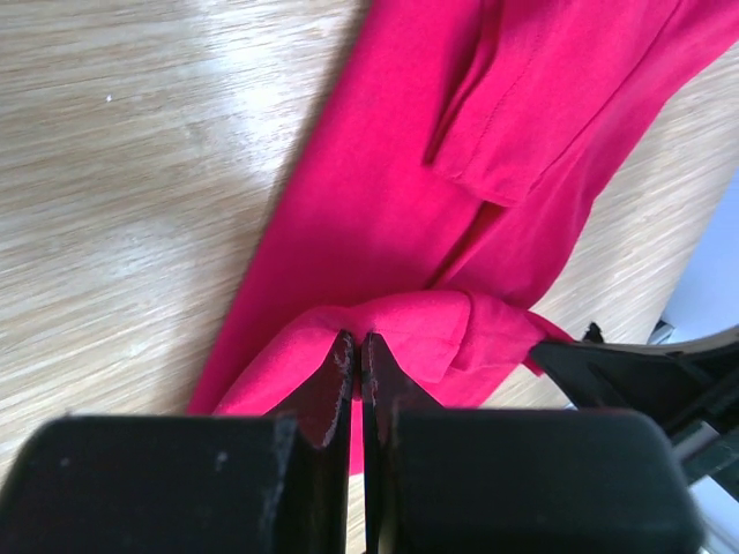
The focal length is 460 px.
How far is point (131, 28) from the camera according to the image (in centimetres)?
11.9

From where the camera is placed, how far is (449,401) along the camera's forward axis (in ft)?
0.999

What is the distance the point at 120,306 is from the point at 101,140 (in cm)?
5.9

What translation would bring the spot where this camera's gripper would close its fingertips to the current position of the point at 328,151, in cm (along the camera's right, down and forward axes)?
(-1.2, -6.5, 1.7)

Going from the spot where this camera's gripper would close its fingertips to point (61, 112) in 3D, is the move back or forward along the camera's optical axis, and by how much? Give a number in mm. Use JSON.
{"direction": "back", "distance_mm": 29}

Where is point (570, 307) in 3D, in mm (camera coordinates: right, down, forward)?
(172, 24, 387)

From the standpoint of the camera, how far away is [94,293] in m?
0.151

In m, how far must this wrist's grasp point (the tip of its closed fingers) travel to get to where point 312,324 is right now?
0.036

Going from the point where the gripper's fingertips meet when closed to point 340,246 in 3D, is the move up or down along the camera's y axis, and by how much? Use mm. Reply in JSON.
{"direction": "up", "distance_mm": 32}

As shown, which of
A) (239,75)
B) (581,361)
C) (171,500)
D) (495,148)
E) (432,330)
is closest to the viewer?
(171,500)

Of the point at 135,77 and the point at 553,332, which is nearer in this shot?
the point at 135,77

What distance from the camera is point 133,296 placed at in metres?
0.160

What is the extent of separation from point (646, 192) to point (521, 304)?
0.489 ft

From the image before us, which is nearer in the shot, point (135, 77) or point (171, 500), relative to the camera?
point (171, 500)

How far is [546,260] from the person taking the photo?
0.942ft

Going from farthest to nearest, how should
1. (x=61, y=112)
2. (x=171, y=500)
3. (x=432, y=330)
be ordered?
(x=432, y=330), (x=61, y=112), (x=171, y=500)

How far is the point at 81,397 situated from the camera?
170 millimetres

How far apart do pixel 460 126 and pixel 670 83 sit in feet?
0.533

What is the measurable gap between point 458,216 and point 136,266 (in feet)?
0.477

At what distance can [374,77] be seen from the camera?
6.28 inches

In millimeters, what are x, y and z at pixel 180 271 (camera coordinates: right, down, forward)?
(-69, -3, 165)

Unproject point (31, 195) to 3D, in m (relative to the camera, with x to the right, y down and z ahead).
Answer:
(-0.096, -0.024, 0.127)

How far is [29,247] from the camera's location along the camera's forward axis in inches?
5.24

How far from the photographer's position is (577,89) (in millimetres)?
210

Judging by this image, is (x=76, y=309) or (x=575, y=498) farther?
(x=76, y=309)

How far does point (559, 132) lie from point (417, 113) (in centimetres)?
8.3
